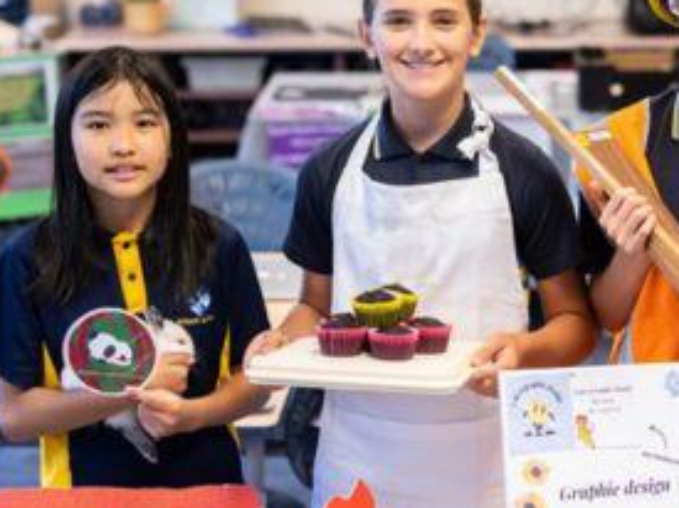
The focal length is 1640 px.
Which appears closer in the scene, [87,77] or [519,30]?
[87,77]

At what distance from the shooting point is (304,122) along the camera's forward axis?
5.08 metres

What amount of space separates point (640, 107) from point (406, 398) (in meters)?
0.48

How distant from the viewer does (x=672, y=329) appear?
2.01 metres

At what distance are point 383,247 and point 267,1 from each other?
5.14 meters

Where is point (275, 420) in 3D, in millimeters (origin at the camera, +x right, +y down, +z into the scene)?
(-110, 286, 2825)

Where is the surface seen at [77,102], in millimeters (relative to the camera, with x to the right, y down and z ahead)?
(-319, -185, 2034)

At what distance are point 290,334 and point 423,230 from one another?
0.70 feet

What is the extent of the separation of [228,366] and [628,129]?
1.93 feet

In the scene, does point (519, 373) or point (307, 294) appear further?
point (307, 294)

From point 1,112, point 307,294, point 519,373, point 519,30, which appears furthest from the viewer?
point 519,30

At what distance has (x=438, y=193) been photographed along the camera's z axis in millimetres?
2022

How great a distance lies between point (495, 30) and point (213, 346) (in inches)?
183

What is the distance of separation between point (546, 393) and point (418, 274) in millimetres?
294

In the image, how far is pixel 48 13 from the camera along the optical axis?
22.4 ft

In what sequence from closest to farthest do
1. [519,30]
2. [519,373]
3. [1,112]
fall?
[519,373] → [1,112] → [519,30]

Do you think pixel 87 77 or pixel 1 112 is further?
pixel 1 112

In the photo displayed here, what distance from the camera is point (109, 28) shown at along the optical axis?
6767mm

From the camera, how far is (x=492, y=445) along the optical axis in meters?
2.07

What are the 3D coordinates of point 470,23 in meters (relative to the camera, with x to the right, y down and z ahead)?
(0.16, -0.28, 1.99)

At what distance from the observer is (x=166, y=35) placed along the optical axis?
21.7ft

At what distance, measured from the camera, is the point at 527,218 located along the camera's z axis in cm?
202

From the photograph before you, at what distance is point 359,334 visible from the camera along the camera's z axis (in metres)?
1.87
